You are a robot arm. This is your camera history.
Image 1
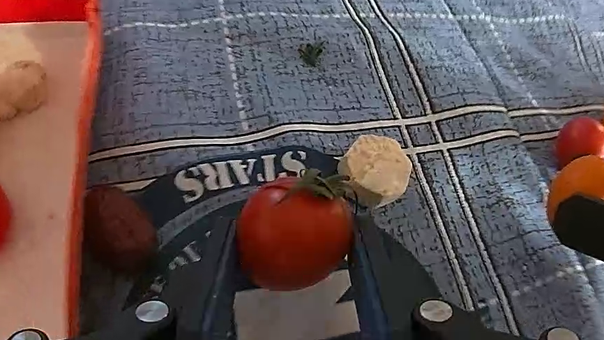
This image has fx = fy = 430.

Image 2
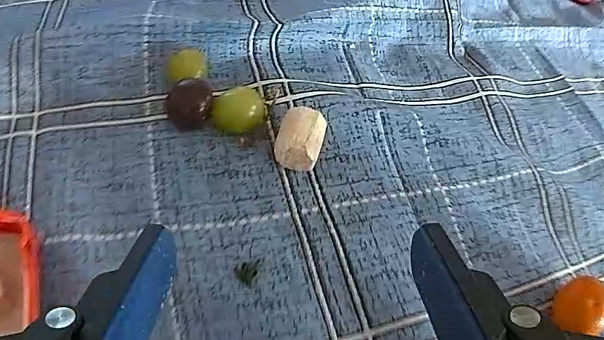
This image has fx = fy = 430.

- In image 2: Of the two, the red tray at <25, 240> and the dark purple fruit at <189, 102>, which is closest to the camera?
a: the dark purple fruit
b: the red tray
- b
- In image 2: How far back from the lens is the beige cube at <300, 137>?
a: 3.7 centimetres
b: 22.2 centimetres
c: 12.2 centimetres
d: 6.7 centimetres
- b
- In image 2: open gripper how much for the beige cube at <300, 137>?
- 2.5 centimetres
